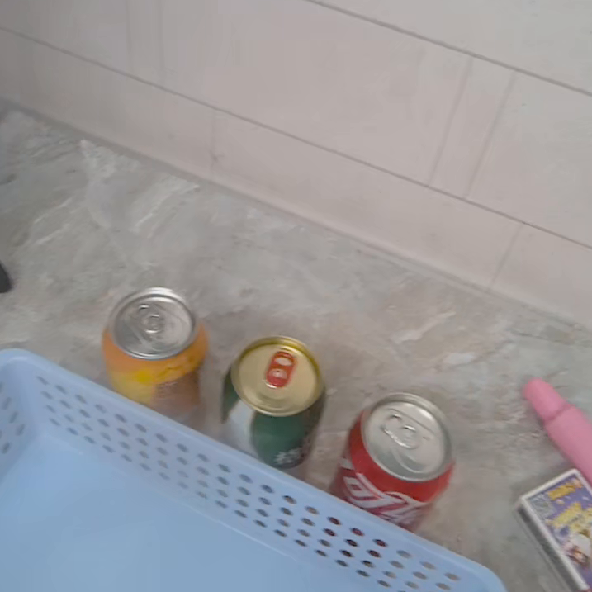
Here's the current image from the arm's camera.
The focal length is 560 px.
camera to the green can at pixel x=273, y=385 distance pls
Around 33.1 centimeters.
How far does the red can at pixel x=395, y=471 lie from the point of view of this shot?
Around 30.8 centimeters.
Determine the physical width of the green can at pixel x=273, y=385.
6.0 centimeters wide.
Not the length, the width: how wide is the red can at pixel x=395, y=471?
Probably around 6.0 centimeters.
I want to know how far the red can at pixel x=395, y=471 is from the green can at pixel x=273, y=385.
It comes to 8.4 centimeters.
